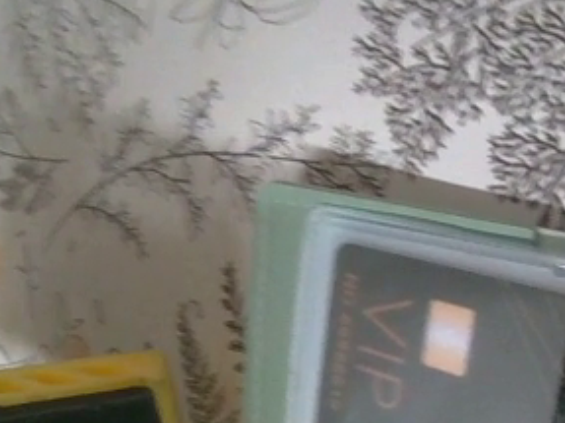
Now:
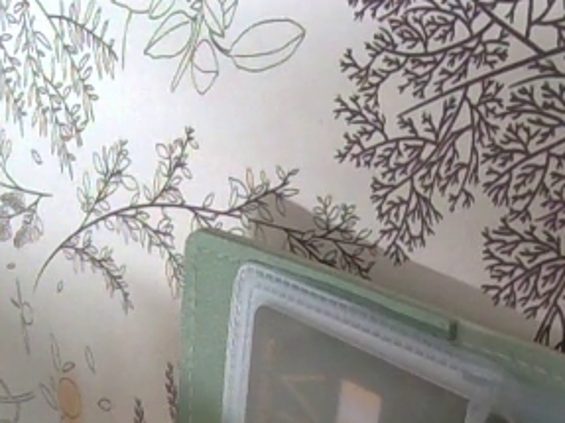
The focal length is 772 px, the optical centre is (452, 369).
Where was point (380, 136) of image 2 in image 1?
[396, 67]
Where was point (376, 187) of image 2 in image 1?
[391, 112]
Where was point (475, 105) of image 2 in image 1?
[483, 30]
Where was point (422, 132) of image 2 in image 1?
[435, 60]
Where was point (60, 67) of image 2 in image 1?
[83, 40]
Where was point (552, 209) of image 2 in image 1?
[551, 112]
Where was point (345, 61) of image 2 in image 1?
[364, 5]
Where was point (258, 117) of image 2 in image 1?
[281, 63]
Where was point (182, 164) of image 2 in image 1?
[204, 114]
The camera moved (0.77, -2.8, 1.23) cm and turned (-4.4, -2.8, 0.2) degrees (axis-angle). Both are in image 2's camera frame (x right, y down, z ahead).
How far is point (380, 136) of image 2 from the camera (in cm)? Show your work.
In image 1: (396, 67)
Lens distortion: small
Without the rotation = (396, 67) rotated by (4.4, 2.8, -0.2) degrees = (431, -3)
Parallax in y = -3 − 136 = -139 px
Pixels from centre = -3 − 369 = -372 px
Depth = (focal length × move down − pixels from centre × move ahead) / parallax = (772 × (-2.8) − (-372) × 1.23) / (-139) = (-2161.6 − (-457.56)) / (-139) = -1704.04 / (-139) = 12.3 cm
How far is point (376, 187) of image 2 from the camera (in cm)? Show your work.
In image 1: (391, 112)
Lens distortion: small
Without the rotation = (391, 112) rotated by (4.4, 2.8, -0.2) degrees = (427, 45)
Parallax in y = 45 − 187 = -142 px
Pixels from centre = 45 − 369 = -324 px
Depth = (focal length × move down − pixels from centre × move ahead) / parallax = (772 × (-2.8) − (-324) × 1.23) / (-142) = (-2161.6 − (-398.52)) / (-142) = -1763.08 / (-142) = 12.4 cm
